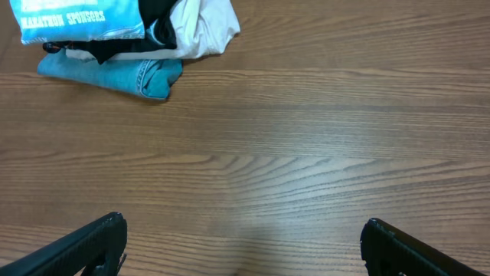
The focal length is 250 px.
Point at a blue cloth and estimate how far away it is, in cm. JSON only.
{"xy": [143, 77], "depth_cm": 41.0}
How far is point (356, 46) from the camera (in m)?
0.45
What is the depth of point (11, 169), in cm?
41.3
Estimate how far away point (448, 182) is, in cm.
35.5
